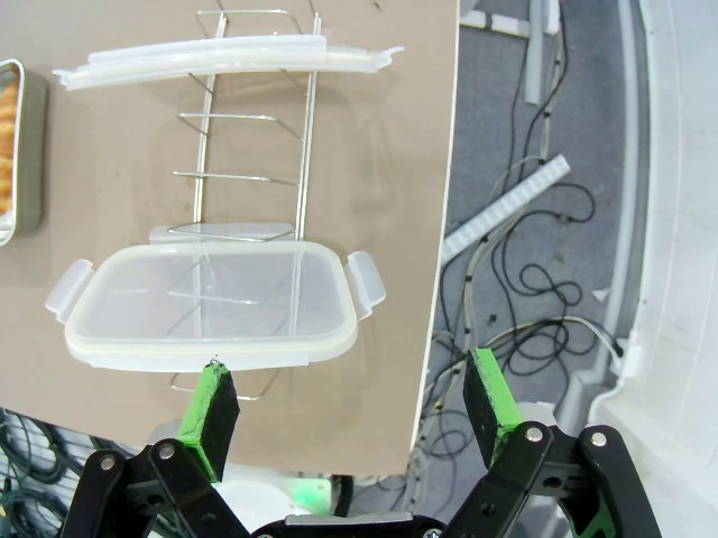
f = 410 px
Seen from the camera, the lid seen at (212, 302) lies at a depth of 24.9 centimetres.
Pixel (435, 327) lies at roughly 132.2 centimetres from the camera.
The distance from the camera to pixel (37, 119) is 28.7 centimetres.
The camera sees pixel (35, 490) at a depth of 55.2 centimetres.
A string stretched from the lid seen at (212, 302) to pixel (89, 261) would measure 16.6 centimetres.
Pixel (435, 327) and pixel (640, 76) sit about 119.5 centimetres from each other.
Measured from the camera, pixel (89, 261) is 31.3 centimetres away.
